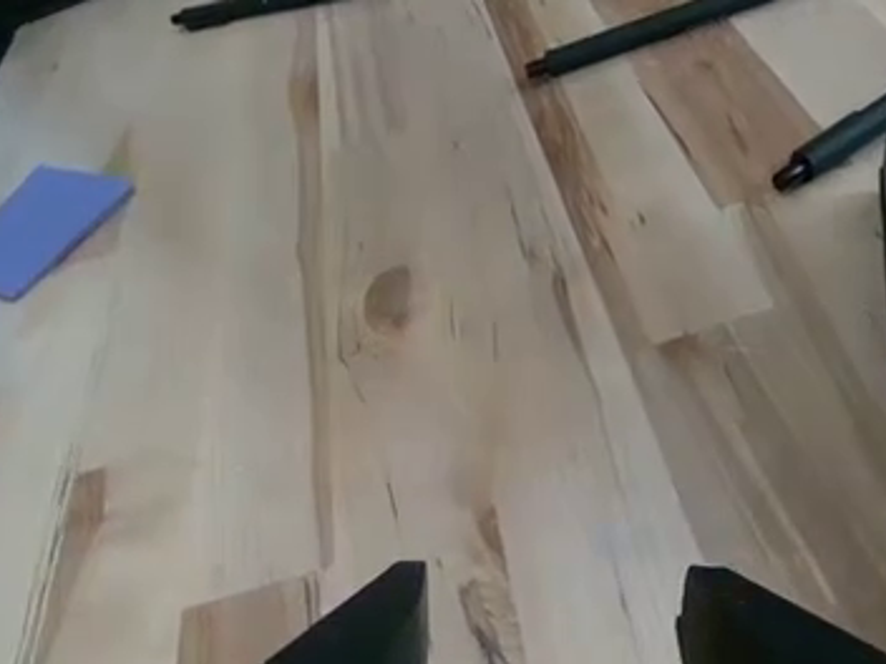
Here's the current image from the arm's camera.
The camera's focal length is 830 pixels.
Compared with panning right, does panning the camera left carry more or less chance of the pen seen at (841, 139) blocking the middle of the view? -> Less
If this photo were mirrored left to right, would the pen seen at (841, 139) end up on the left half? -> Yes
